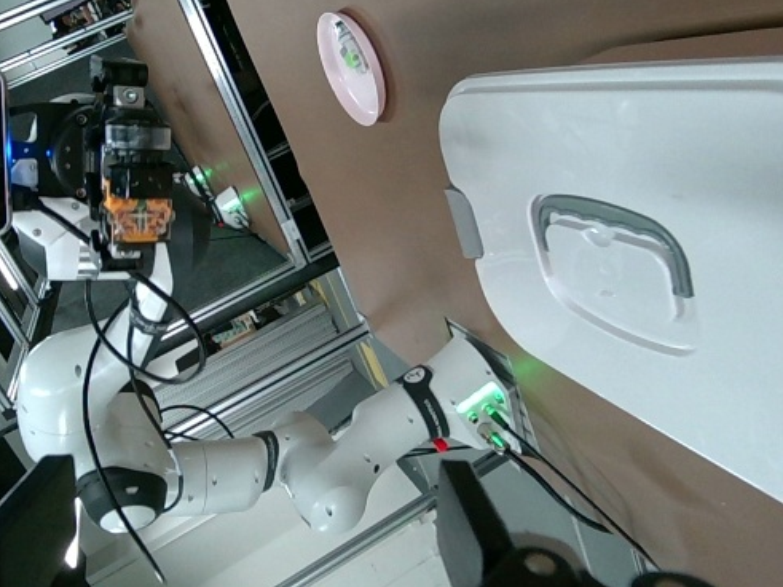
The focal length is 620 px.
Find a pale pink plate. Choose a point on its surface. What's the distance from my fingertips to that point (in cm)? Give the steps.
Where the fingertips would meet: pixel (263, 472), depth ≈ 16.4 cm
Pale pink plate: pixel (351, 63), depth ≈ 95.2 cm
Forward = object depth − fingertip depth = 95.2 − 16.4 = 78.8 cm
Right of the fingertips ≈ 8.5 cm
Down from the fingertips ≈ -34.5 cm
Straight-line distance = √(forward² + right² + down²) = √(78.8² + 8.5² + (-34.5)²) = 86.4 cm
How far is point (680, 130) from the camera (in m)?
0.279
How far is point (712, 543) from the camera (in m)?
0.691
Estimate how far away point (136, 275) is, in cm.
44.1
